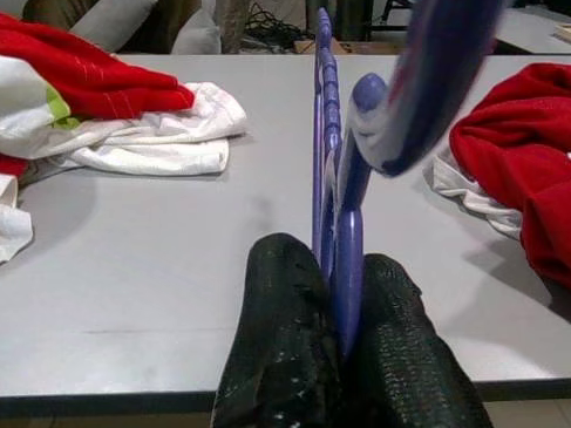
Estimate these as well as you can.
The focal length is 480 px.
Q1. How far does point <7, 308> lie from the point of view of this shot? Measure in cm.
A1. 27.6 cm

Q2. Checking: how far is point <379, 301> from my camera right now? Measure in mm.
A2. 71 mm

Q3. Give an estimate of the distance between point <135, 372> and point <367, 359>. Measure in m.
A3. 0.206 m

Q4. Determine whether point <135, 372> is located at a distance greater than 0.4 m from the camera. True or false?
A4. False

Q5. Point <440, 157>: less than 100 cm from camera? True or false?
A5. True

